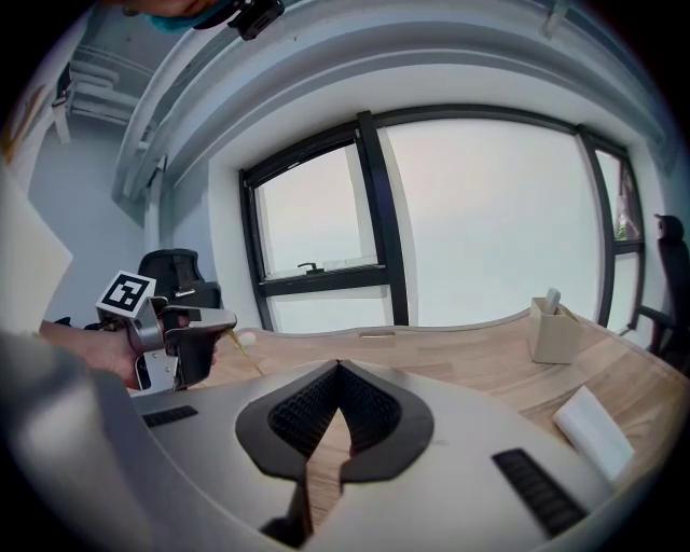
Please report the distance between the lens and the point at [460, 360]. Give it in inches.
Maybe 11.1 inches.
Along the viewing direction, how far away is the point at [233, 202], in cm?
The depth is 86.4 centimetres.
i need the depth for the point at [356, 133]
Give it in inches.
Around 26.7 inches.
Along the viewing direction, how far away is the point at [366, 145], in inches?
I'd say 26.2 inches.
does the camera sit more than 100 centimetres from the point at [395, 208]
No.
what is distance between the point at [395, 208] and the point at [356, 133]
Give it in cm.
Best guess: 46.6 centimetres.
